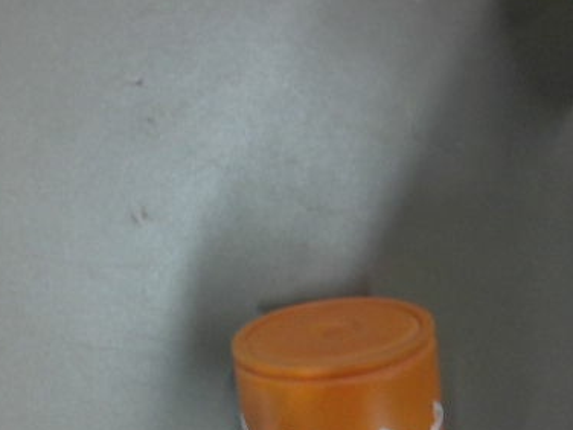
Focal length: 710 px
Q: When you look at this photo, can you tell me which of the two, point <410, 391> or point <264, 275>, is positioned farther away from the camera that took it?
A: Point <264, 275>
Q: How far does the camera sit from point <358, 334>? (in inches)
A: About 6.2 inches
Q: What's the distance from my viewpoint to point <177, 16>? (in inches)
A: About 6.8 inches
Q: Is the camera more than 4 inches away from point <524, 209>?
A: Yes
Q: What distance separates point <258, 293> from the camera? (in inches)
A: About 7.2 inches
